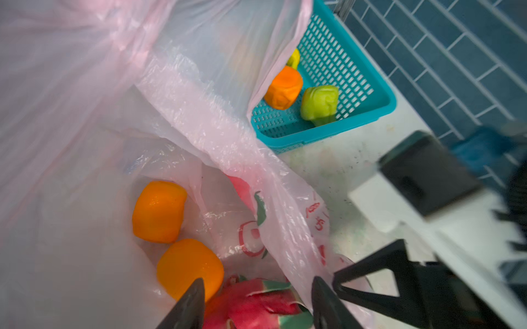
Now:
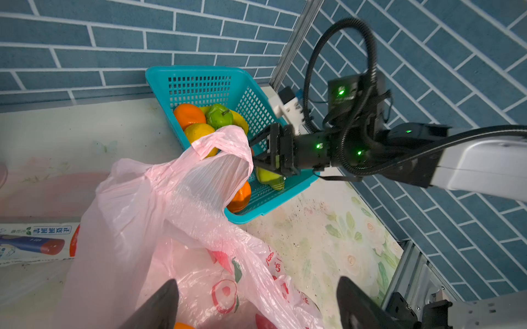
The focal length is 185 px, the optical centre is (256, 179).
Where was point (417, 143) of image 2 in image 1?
moved
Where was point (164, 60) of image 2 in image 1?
out of view
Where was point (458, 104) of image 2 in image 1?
out of view
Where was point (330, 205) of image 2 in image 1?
hidden
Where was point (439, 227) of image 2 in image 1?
out of view
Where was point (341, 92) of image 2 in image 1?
moved
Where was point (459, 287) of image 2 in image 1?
out of view
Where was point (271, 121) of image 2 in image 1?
[330, 43]
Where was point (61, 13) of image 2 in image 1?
out of view
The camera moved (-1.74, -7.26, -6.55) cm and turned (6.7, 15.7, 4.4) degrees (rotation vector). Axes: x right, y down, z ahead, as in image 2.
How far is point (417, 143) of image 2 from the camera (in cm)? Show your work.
Same point in image 1: it moved, so can't triangulate
Depth ~ 21.8 cm
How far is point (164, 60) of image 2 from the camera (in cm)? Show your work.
Same point in image 1: out of view, so can't triangulate
Depth ~ 45.9 cm
